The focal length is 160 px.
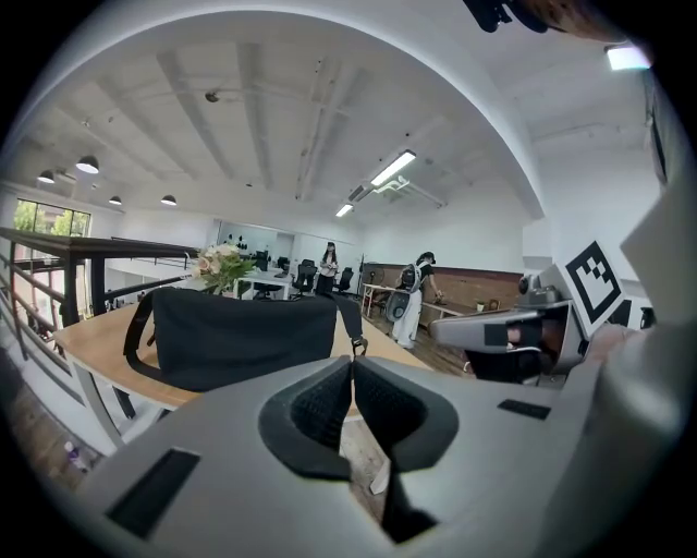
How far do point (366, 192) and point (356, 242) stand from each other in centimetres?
288.0

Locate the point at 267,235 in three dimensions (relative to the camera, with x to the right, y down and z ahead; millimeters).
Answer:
(-2931, -1540, 5545)

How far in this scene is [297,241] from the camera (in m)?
5.62

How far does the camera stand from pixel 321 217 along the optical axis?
5.70 m

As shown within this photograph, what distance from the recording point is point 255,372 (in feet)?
0.93

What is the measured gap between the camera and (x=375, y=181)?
2.85 metres

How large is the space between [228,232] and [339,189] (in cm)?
426.9

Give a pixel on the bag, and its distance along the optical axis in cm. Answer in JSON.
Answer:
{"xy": [241, 337], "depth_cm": 27.9}

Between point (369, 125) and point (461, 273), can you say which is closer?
point (369, 125)

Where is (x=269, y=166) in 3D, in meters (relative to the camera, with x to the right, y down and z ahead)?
(-2.188, -3.137, 3.820)

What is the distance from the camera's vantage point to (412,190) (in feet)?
9.12

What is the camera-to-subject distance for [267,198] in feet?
17.12

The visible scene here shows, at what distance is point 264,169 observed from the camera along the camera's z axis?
151.55 inches

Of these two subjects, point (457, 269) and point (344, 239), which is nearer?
point (457, 269)

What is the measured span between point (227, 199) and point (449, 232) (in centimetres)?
679.4

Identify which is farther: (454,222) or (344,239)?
(344,239)

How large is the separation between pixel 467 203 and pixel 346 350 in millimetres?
3473

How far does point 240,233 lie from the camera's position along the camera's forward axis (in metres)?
5.28
